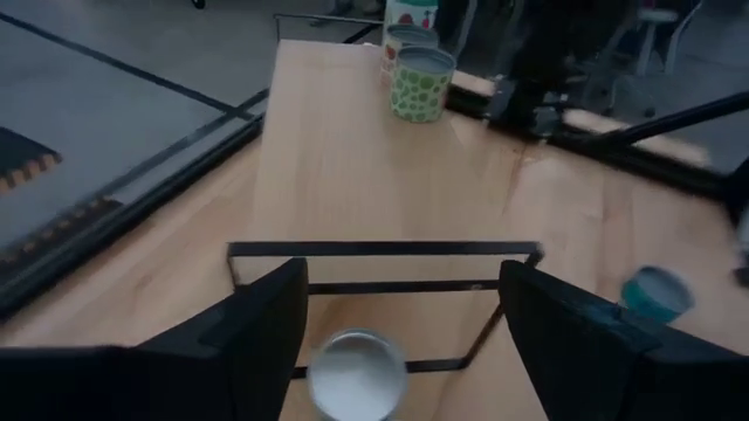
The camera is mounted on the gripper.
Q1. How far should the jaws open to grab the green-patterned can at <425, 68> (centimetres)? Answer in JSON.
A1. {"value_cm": 5.6}

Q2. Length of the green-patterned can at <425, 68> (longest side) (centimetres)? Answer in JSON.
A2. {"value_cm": 7.8}

